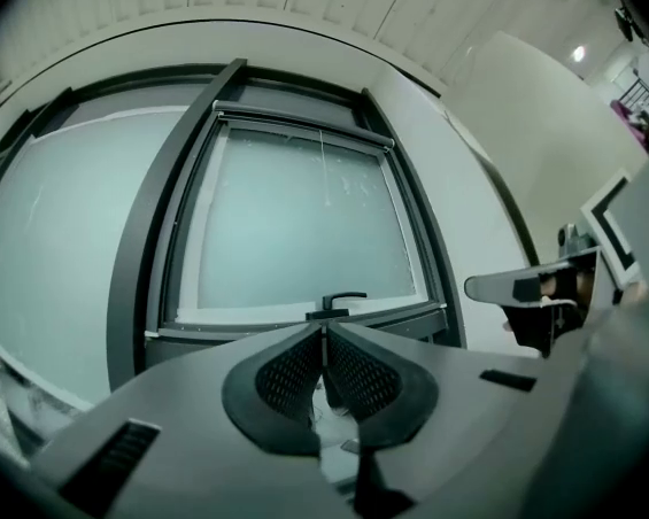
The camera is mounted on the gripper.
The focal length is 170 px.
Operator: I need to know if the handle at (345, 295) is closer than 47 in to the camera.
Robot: yes
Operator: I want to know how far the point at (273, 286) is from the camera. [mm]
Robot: The depth is 457 mm.
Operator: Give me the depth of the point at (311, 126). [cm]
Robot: Maybe 60.0 cm.
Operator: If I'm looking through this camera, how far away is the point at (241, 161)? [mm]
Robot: It's roughly 534 mm from the lens.
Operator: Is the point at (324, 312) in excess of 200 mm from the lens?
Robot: yes
